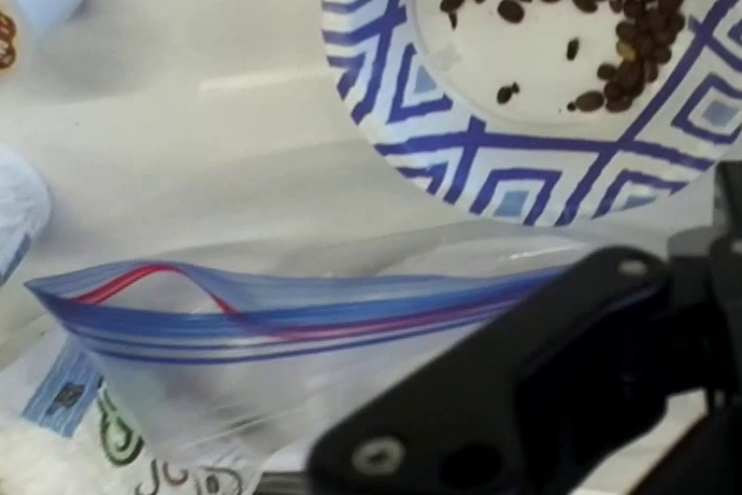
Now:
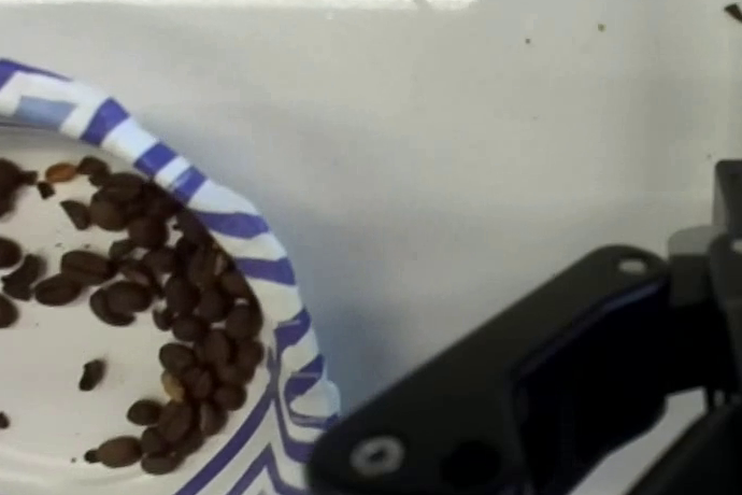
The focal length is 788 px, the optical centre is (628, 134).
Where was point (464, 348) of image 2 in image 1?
on the gripper
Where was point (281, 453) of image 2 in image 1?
[728, 73]
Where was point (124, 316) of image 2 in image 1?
[592, 6]
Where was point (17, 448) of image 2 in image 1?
[525, 106]
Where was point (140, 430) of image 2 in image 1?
[603, 85]
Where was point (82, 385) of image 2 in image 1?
[568, 57]
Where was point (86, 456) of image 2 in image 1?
[568, 107]
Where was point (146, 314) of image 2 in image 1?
[605, 3]
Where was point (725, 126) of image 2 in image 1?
out of view
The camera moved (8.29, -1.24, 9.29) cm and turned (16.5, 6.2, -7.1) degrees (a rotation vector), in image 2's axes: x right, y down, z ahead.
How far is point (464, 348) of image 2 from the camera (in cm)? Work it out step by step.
Match in image 1: it moves with the camera, so can't triangulate
Depth by eye ≈ 10.1 cm
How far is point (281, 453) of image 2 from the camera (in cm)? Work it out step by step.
Match in image 1: (728, 73)
Lens distortion: small
With the camera's turn undone = (728, 73) rotated by (-16.5, -6.2, 7.1) degrees = (636, 310)
Disparity in x = 636 − 281 = 355 px
Pixels from centre = 636 − 628 = 8 px
Depth = (focal length × move right − pixels from centre × move ahead) ÷ disparity = (788 × 8.29 − 8 × 9.29) ÷ 355 = (6532.52 − 74.32) ÷ 355 = 6458.2 ÷ 355 = 18.2 cm
